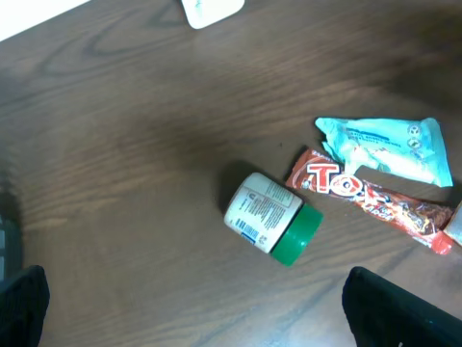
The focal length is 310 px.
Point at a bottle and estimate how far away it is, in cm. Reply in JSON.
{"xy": [270, 217], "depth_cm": 29.7}
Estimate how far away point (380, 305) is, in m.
0.080
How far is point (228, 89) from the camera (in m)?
0.420
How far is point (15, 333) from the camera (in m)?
0.083
